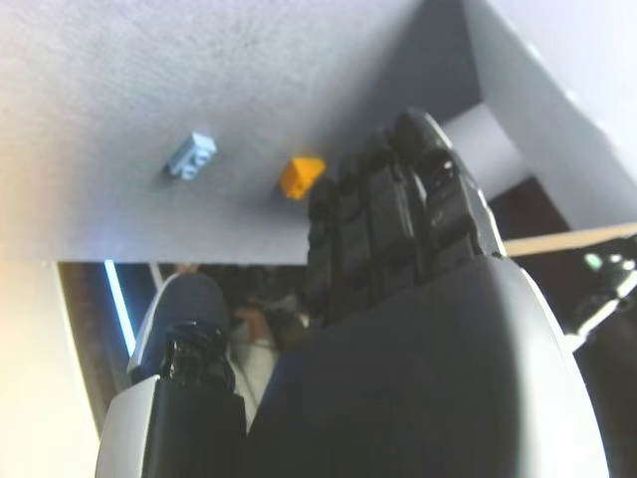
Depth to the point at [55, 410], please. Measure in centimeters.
39.9 cm
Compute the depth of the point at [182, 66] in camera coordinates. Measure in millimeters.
167 mm
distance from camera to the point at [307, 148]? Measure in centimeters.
27.6 cm
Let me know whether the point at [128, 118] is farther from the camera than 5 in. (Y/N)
Y
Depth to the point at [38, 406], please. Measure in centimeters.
39.2 cm
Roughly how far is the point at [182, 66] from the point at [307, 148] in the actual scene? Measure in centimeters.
12.1 cm
